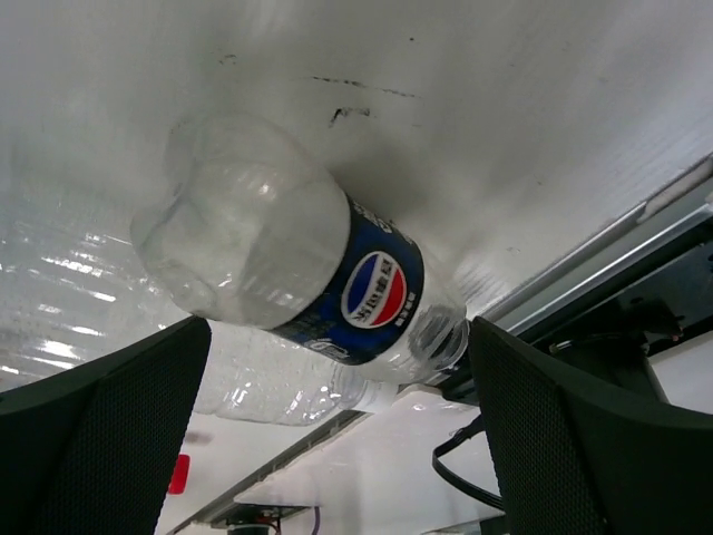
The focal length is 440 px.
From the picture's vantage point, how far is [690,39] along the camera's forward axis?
130mm

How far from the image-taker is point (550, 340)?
0.828 ft

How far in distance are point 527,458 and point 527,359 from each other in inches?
0.88

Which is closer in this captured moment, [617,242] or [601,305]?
[617,242]

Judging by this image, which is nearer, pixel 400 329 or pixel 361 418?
pixel 400 329

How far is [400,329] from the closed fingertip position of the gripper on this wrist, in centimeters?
2.2

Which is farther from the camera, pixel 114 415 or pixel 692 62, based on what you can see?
pixel 692 62

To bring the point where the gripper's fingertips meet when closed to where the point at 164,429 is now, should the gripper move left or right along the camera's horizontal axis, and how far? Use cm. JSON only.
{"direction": "left", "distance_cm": 4.5}

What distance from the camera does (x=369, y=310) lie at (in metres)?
0.14

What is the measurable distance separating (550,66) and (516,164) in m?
0.04

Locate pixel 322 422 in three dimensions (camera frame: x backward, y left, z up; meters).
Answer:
(-0.376, 0.030, -0.128)

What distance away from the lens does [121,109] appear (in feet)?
0.46

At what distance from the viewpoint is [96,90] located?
0.13m

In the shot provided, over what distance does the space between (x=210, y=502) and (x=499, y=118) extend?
0.65 meters

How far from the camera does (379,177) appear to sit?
167 millimetres

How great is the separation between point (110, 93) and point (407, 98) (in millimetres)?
93

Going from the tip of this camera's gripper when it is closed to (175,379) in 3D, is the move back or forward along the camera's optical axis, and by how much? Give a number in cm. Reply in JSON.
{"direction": "back", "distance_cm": 2.8}

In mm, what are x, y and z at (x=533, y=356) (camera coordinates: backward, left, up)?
(-106, -43, -20)

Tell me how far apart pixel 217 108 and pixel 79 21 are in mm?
41

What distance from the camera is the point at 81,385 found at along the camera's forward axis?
0.09m

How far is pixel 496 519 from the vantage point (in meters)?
0.82

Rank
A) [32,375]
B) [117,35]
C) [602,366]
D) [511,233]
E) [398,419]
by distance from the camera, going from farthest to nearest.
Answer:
[398,419], [32,375], [602,366], [511,233], [117,35]

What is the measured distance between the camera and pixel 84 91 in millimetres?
134

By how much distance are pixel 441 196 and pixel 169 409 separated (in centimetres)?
12.3

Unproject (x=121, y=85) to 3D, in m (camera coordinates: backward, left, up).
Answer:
(-0.133, 0.072, 0.058)

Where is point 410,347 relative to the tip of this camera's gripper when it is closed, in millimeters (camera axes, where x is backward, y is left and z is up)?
(-12, -26, -10)

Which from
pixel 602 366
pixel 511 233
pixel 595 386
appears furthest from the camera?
pixel 602 366
